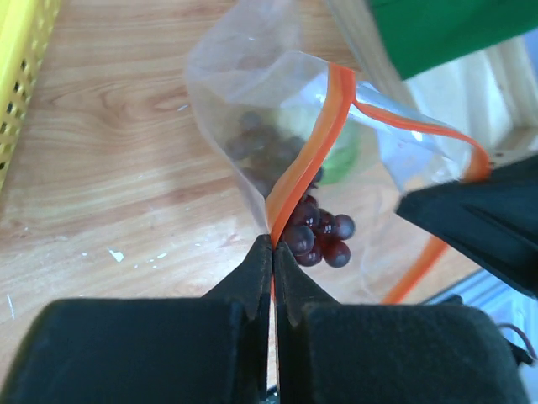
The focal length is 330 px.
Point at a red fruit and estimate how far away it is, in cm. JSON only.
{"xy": [337, 254], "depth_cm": 21.8}
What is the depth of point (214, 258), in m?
0.36
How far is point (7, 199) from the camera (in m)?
0.28
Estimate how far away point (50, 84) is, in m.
0.28
